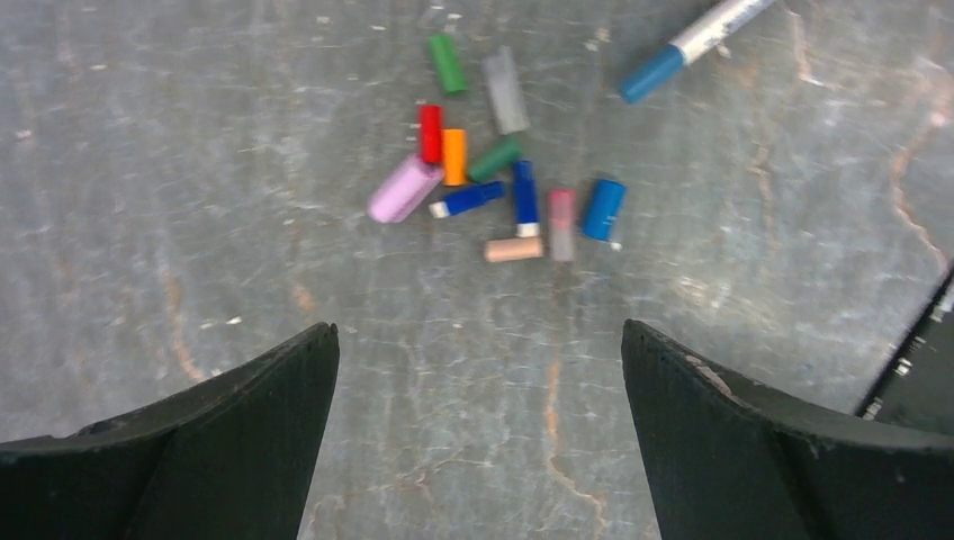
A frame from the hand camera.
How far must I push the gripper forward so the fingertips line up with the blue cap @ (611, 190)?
113 mm from the fingertips.
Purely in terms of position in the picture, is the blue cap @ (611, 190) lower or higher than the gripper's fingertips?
The blue cap @ (611, 190) is higher in the picture.
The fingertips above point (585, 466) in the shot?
Yes.
